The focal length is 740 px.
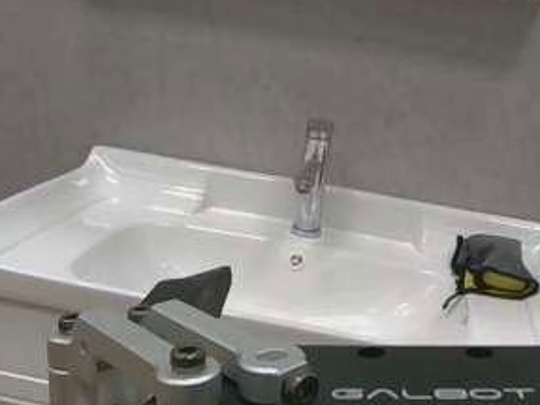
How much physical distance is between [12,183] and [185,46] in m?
0.384

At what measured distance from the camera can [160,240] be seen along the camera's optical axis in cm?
111.4

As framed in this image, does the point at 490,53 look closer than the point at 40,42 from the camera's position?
Yes

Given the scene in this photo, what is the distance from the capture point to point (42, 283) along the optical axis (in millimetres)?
845

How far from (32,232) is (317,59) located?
1.569 ft

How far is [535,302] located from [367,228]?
295 mm

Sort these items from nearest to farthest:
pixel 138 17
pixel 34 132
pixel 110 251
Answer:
pixel 110 251 < pixel 138 17 < pixel 34 132

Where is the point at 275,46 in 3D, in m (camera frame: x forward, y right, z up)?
(1.160, 0.009, 0.248)

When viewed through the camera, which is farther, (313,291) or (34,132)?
(34,132)

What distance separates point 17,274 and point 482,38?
71.0 centimetres

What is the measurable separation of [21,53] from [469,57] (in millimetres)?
735

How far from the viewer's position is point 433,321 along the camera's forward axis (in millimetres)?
1005

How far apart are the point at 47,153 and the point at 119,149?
0.422 ft

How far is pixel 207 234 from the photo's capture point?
3.734 feet

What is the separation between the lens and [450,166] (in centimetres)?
114.0

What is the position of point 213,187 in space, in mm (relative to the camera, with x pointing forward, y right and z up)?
(1217, -88, 27)

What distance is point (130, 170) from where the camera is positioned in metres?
1.240

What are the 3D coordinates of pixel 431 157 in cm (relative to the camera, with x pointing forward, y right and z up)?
(114.4, 25.5, 7.1)

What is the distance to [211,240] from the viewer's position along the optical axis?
1.131 m

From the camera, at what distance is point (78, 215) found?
1140mm

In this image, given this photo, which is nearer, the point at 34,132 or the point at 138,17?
the point at 138,17

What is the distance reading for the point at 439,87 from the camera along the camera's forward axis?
111.3cm

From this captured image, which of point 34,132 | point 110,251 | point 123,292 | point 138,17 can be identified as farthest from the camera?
point 34,132
